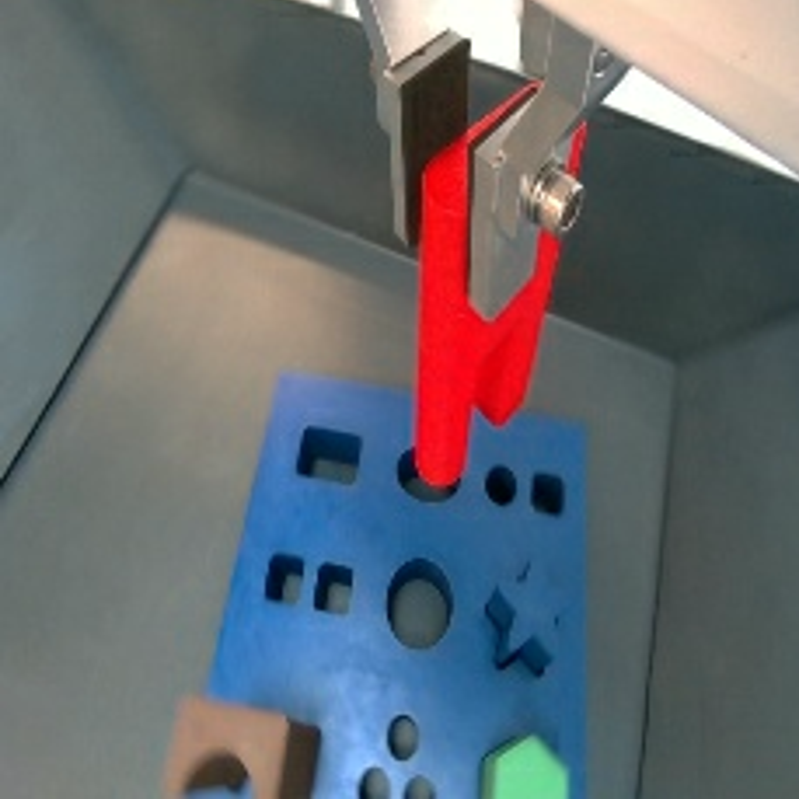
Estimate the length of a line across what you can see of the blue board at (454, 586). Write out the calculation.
Actual size ≈ 23.0 cm
Edges: (232, 586), (584, 586)
Apparent size = 584 - 232 = 352 px
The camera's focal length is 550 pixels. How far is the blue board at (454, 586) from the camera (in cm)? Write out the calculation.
Depth = focal length · actual size / apparent size = 550 · 23.0 / 352 = 35.9 cm
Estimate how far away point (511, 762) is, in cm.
27.5
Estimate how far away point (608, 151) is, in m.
0.402
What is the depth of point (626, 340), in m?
0.487
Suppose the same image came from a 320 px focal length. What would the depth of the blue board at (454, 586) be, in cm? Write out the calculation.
Depth = focal length · actual size / apparent size = 320 · 23.0 / 352 = 20.9 cm
